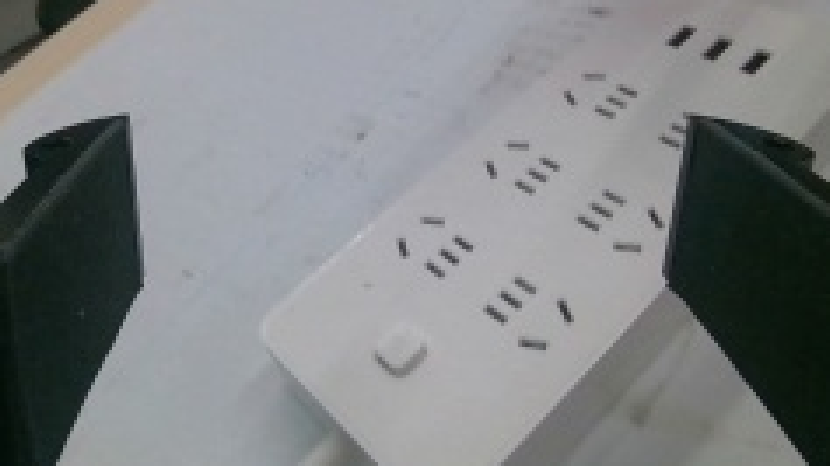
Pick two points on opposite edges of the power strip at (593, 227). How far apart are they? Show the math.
True span ≈ 9.1 cm
Edges: (496, 119), (681, 325)
Span in pixels = sqrt((681 - 496)^2 + (325 - 119)^2) = 277 px
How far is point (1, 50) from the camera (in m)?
1.867
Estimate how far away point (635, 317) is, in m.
0.207
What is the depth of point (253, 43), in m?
0.409
